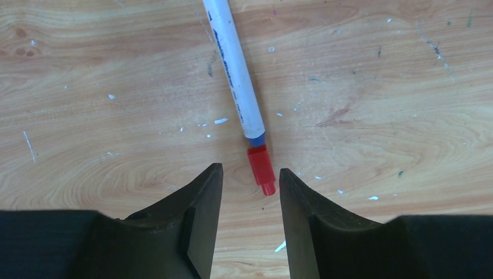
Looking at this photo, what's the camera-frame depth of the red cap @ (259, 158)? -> 162 mm
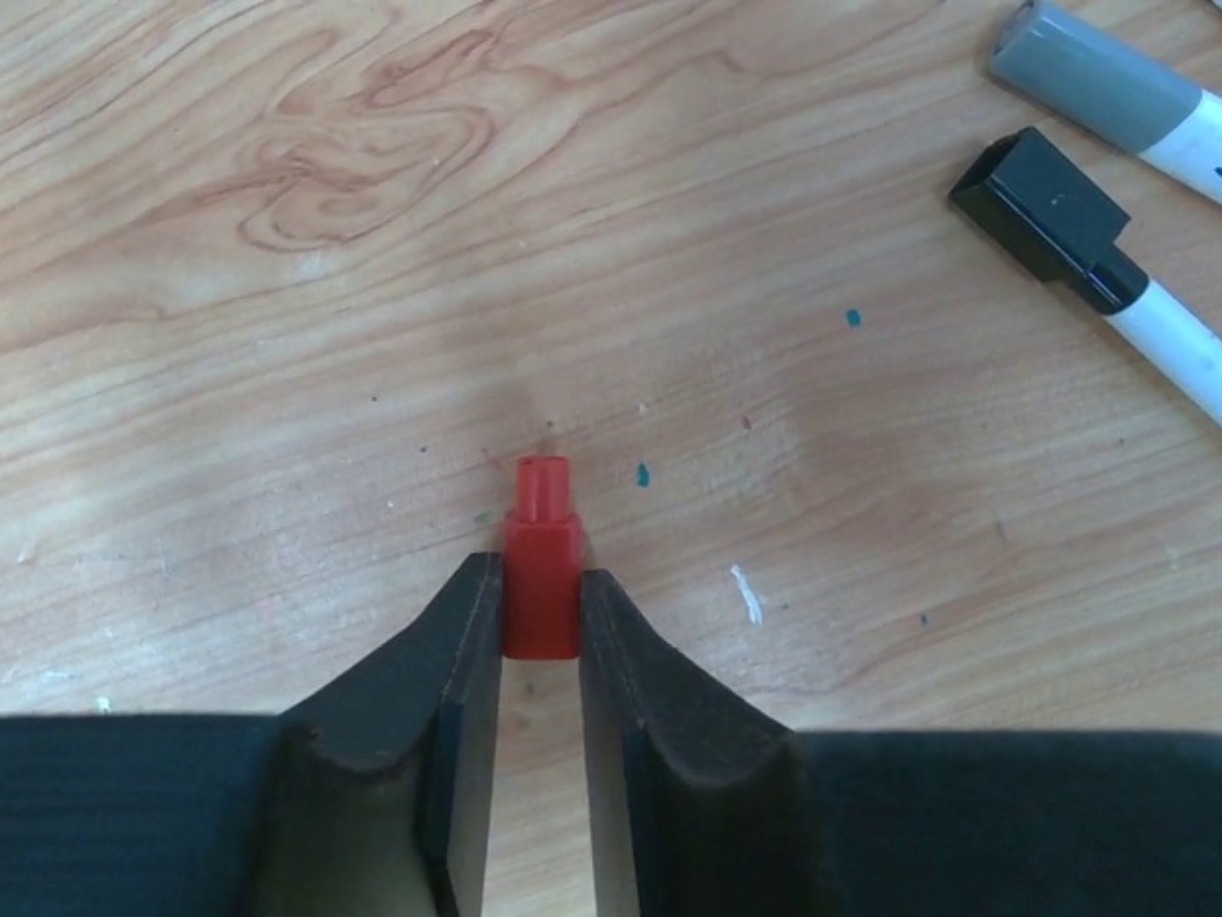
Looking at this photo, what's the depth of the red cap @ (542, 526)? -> 142 mm
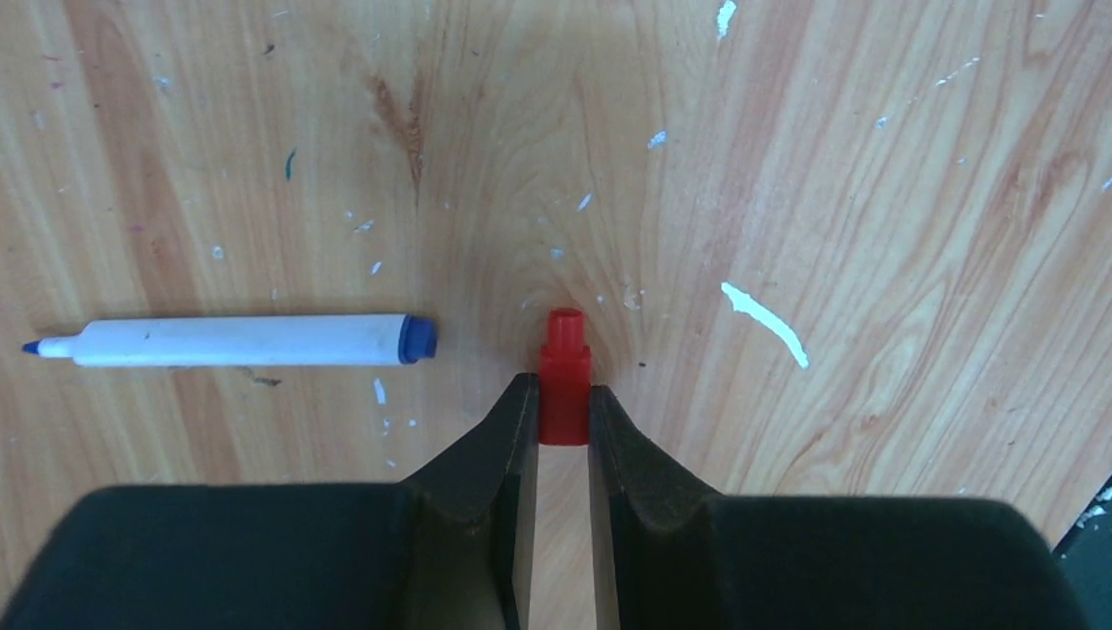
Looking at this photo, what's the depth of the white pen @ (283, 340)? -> 143 mm
